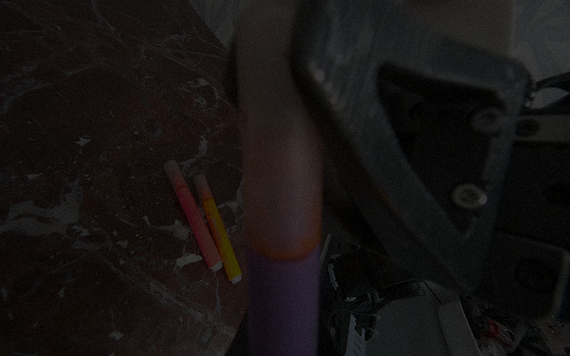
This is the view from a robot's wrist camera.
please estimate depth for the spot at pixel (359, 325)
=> 33.1cm
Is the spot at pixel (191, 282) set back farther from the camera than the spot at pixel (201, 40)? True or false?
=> false
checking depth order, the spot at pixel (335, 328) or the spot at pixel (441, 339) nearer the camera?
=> the spot at pixel (335, 328)
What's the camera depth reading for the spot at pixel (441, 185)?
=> 6.0cm
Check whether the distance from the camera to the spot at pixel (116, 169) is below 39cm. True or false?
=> true
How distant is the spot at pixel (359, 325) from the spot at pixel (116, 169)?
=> 40.3cm
